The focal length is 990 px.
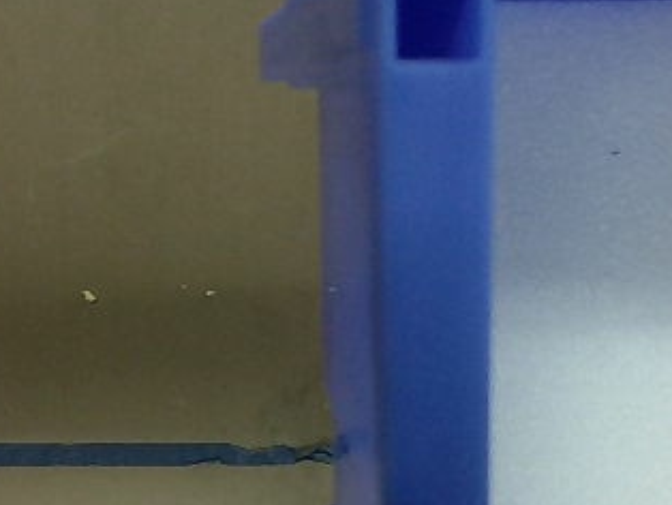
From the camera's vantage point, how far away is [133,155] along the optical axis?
40.6 centimetres

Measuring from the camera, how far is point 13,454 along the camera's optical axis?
0.422m

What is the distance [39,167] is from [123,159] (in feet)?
0.111

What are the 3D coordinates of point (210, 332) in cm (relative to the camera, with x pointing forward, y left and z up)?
(41.8, 5.3, -3.4)

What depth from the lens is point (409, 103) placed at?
0.106 metres

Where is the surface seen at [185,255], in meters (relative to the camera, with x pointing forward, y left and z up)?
(0.413, 0.063, -0.001)

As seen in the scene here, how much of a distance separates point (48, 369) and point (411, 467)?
0.331 m

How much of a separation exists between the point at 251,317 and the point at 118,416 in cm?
7.1

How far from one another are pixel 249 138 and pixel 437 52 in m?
0.303

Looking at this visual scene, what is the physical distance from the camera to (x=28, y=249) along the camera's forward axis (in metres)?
0.410

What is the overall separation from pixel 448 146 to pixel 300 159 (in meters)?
0.303

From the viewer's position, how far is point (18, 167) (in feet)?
1.330

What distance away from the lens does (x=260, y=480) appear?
0.427 metres

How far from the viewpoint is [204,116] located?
405mm

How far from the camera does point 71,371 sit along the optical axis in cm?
41.8

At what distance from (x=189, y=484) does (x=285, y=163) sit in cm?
14.5

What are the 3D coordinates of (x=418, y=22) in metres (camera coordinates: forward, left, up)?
(0.108, -0.009, 0.025)

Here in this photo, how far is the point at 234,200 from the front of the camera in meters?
0.410
